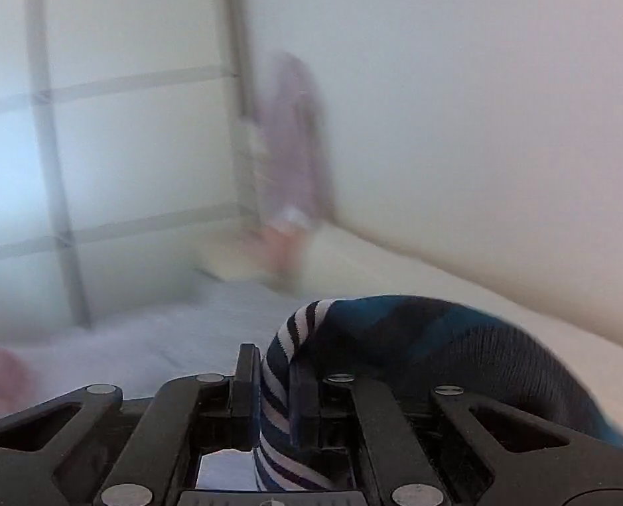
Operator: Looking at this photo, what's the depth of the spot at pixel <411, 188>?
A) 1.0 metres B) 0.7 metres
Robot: A) 1.0 metres
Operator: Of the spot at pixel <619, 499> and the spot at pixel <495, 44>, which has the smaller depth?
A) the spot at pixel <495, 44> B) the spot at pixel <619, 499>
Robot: B) the spot at pixel <619, 499>
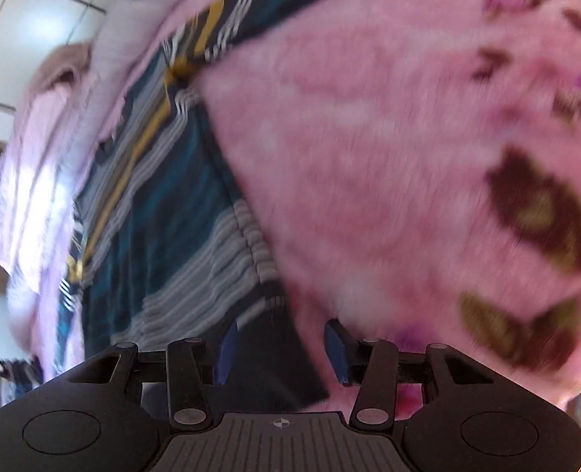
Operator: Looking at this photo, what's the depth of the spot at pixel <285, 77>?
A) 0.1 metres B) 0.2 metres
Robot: B) 0.2 metres
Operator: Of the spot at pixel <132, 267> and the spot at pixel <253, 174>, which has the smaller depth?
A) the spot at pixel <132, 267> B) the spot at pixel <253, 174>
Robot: B) the spot at pixel <253, 174>
